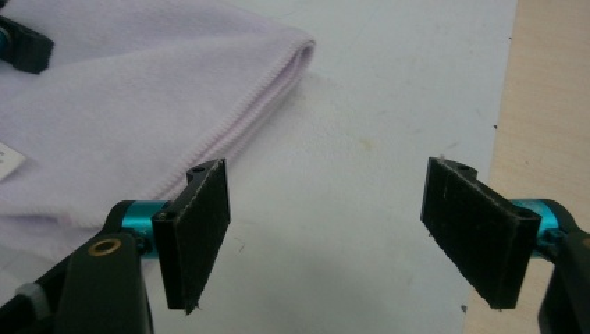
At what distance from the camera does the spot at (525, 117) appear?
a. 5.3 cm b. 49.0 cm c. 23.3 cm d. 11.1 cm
c.
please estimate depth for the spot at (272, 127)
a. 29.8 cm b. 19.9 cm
b.
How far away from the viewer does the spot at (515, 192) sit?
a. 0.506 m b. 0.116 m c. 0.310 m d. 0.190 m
d.
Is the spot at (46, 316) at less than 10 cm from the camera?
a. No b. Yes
b.
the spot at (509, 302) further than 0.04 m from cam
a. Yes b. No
a.
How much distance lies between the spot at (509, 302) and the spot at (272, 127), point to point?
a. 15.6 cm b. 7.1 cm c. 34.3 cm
a.
